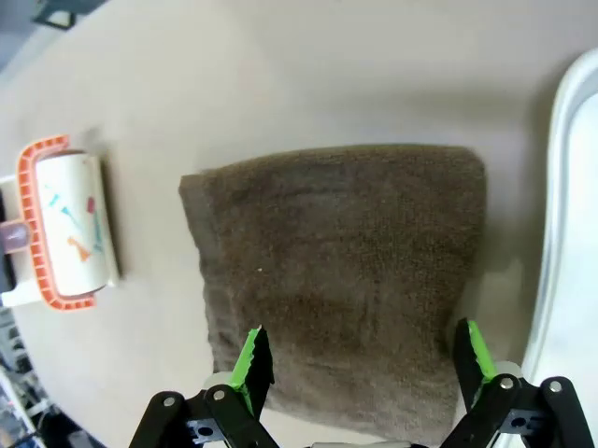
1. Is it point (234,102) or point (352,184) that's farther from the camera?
point (234,102)
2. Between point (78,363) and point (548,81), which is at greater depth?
point (78,363)
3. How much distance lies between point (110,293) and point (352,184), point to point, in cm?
24.3 centimeters
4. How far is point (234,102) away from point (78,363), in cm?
39.4 centimeters
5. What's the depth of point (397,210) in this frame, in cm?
14.0 centimeters
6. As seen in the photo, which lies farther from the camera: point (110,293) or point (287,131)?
point (110,293)
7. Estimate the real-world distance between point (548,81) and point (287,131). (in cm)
12.9 centimeters
